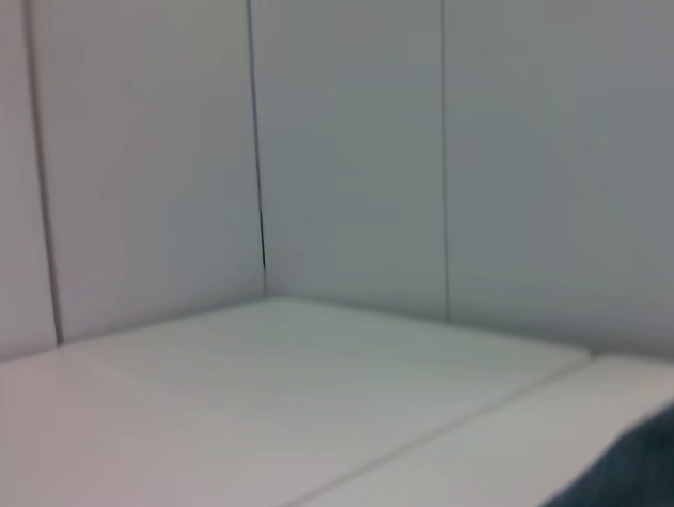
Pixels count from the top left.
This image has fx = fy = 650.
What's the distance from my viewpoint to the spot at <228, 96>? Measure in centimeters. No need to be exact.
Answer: around 112 centimeters
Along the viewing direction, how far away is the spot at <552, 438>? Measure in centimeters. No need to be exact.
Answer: around 52 centimeters
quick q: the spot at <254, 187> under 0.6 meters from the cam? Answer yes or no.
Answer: no
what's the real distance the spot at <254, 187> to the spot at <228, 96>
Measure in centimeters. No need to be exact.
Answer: around 16 centimeters
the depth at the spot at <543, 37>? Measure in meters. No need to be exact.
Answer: around 0.80 meters
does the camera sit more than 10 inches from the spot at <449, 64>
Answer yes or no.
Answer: yes
